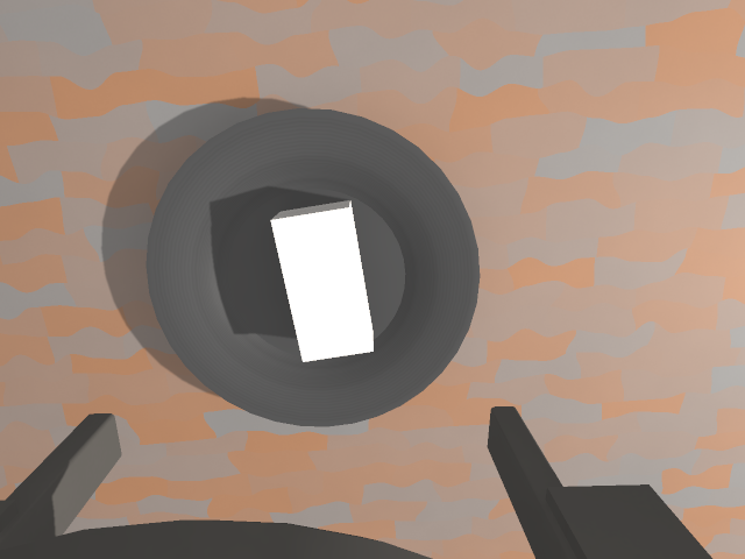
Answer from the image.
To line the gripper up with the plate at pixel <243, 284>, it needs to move 44 millimeters to the left.
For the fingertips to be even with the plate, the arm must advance 129 millimeters.
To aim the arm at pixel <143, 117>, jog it 81 millimeters to the left and 65 millimeters up.
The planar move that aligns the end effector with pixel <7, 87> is 137 millimeters to the left and 77 millimeters up.
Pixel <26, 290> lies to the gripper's left.
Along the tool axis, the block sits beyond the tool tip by 105 millimeters.
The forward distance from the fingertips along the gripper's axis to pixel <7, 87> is 134 millimeters.
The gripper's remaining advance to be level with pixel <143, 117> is 133 millimeters.
